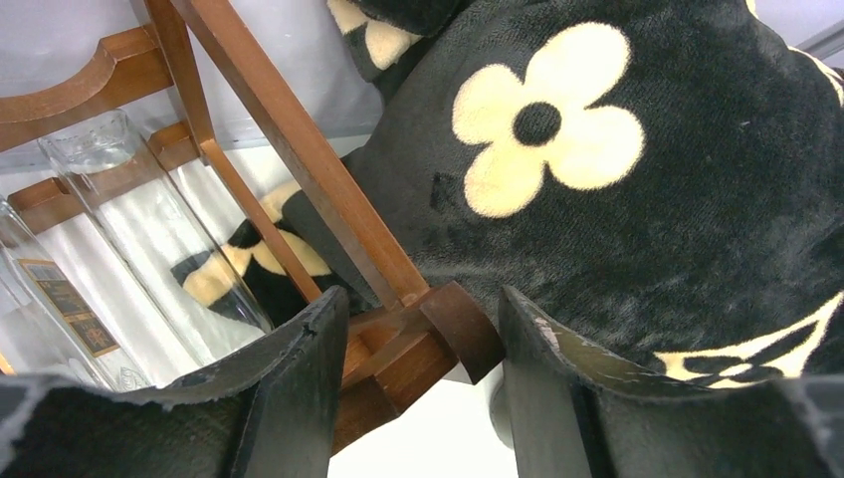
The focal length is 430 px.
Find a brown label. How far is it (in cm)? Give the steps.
Position in the image: (45, 273)
Edges: (35, 260), (107, 351)
Size in the image = √((107 − 35)² + (351 − 260)²) = 116 px
Real size ≈ 7.3 cm
Depth = focal length × real size ÷ size in the image = 430 × 7.3 ÷ 116 = 27.1 cm
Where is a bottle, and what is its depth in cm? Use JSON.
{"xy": [104, 161], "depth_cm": 30.2}
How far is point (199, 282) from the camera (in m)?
0.34
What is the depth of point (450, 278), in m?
0.27
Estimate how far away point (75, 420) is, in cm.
3.7
